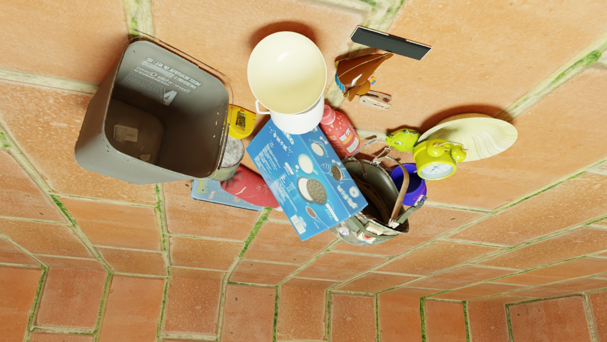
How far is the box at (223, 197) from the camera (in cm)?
118.2
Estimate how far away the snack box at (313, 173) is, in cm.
85.6
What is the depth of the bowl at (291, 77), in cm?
66.3
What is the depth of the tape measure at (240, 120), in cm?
83.5
